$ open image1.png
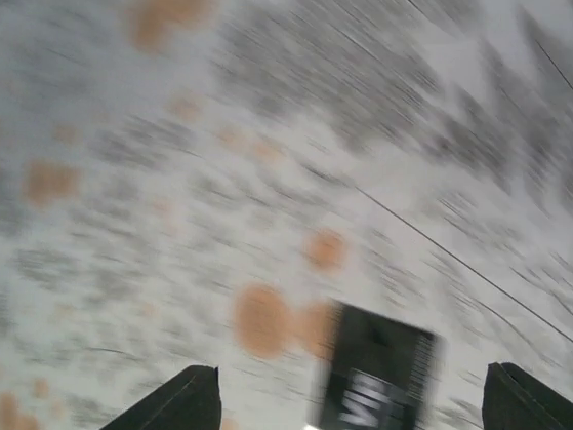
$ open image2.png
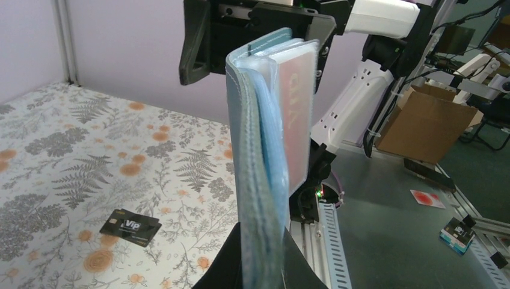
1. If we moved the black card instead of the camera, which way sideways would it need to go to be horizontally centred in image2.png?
right
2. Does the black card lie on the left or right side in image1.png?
right
